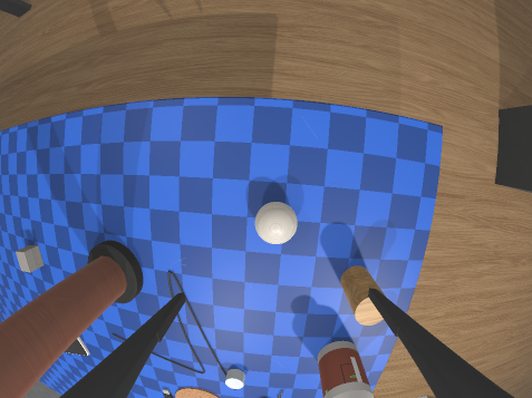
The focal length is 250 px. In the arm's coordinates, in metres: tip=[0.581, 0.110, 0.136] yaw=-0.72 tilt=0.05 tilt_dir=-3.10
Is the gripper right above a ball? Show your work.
Ball: at (276, 223)
Going straight down, the gripper lands at: (280, 227)
Offset right in the image ≈ -0.004 m
Offset up in the image ≈ 0.005 m
Image right, in the arm's axes = (cos(yaw), sin(yaw)) = (cos(-0.72), sin(-0.72)) = (0.752, -0.659)
Image up, in the arm's axes = (-sin(yaw), cos(yaw)) = (0.659, 0.752)
Move = offset right × image right + offset up × image up = -0.004 × (0.752, -0.659) + 0.005 × (0.659, 0.752) = (0.000, 0.006) m
Goal = tip + move = (0.581, 0.110) + (0.000, 0.006) = (0.581, 0.116) m
Length of the move = √(0.000² + 0.006²) = 0.006 m
Lined up (within 0.02 m)? 0.006 < 0.02, so yes
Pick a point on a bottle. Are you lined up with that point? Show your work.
Bottle: at (345, 386)
Going straight down, the gripper lands at: (280, 227)
Offset right in the image ≈ 0.073 m
Offset up in the image ≈ -0.181 m
Image right, in the arm's axes = (cos(yaw), sin(yaw)) = (cos(-0.72), sin(-0.72)) = (0.752, -0.659)
Image up, in the arm's axes = (-sin(yaw), cos(yaw)) = (0.659, 0.752)
Move = offset right × image right + offset up × image up = 0.073 × (0.752, -0.659) + (-0.181) × (0.659, 0.752) = (-0.064, -0.184) m
Goal = tip + move = (0.581, 0.110) + (-0.064, -0.184) = (0.517, -0.074) m
Length of the move = √((-0.064)² + (-0.184)²) = 0.195 m
Lined up (within 0.02 m)? 0.195 ≥ 0.02, so no
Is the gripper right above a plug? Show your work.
Plug: at (167, 395)
Going straight down, the gripper lands at: (280, 227)
Offset right in the image ≈ -0.214 m
Offset up in the image ≈ -0.340 m
Image right, in the arm's axes = (cos(yaw), sin(yaw)) = (cos(-0.72), sin(-0.72)) = (0.752, -0.659)
Image up, in the arm's axes = (-sin(yaw), cos(yaw)) = (0.659, 0.752)
Move = offset right × image right + offset up × image up = -0.214 × (0.752, -0.659) + (-0.340) × (0.659, 0.752) = (-0.385, -0.115) m
Goal = tip + move = (0.581, 0.110) + (-0.385, -0.115) = (0.196, -0.005) m
Length of the move = √((-0.385)² + (-0.115)²) = 0.402 m
Lined up (within 0.02 m)? 0.402 ≥ 0.02, so no
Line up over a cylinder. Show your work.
Cylinder: at (358, 294)
Going straight down, the gripper lands at: (280, 227)
Offset right in the image ≈ 0.076 m
Offset up in the image ≈ -0.066 m
Image right, in the arm's axes = (cos(yaw), sin(yaw)) = (cos(-0.72), sin(-0.72)) = (0.752, -0.659)
Image up, in the arm's axes = (-sin(yaw), cos(yaw)) = (0.659, 0.752)
Move = offset right × image right + offset up × image up = 0.076 × (0.752, -0.659) + (-0.066) × (0.659, 0.752) = (0.014, -0.100) m
Goal = tip + move = (0.581, 0.110) + (0.014, -0.100) = (0.595, 0.010) m
Length of the move = √(0.014² + (-0.100)²) = 0.101 m
Lined up to begin with (within 0.02 m)? 0.101 ≥ 0.02, so no
